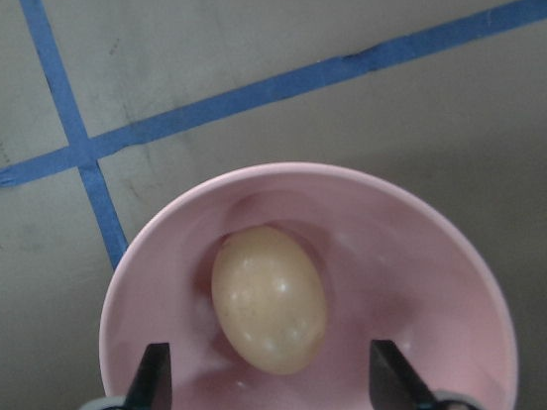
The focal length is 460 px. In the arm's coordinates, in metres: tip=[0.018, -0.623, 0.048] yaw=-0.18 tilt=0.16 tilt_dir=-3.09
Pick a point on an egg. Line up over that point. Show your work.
Egg: pixel (268, 291)
Spot straight below the gripper: (270, 348)
Offset right in the image ≈ -0.001 m
Offset up in the image ≈ 0.021 m
Image right, in the arm's axes = (cos(yaw), sin(yaw)) = (cos(-0.18), sin(-0.18)) = (0.984, -0.179)
Image up, in the arm's axes = (-sin(yaw), cos(yaw)) = (0.179, 0.984)
Move = offset right * image right + offset up * image up = -0.001 * (0.984, -0.179) + 0.021 * (0.179, 0.984) = (0.003, 0.021) m
Goal = tip + move = (0.018, -0.623) + (0.003, 0.021) = (0.021, -0.602) m
Distance to move = sqrt(0.003^2 + 0.021^2) = 0.021 m
Lined up before moving (within 0.02 m)? 0.021 >= 0.02, so no
